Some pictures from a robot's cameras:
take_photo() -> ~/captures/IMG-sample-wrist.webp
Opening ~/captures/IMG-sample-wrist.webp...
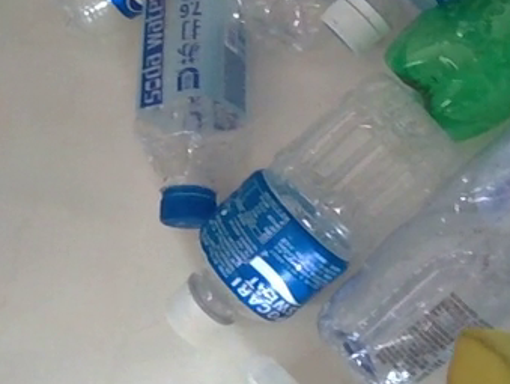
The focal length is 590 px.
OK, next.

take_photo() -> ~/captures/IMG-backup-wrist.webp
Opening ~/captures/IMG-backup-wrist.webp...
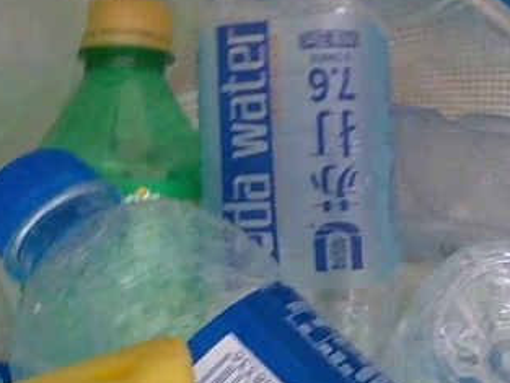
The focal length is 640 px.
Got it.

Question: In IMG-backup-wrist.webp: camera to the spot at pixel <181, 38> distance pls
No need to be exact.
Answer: around 23 cm

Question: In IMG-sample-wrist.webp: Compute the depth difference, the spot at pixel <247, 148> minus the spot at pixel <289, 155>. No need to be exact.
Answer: around 7 cm

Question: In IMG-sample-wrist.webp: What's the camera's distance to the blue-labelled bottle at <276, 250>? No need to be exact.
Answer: around 27 cm

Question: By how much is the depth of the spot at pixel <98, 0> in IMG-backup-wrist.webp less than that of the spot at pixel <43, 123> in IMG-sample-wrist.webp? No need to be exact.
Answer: 25 cm

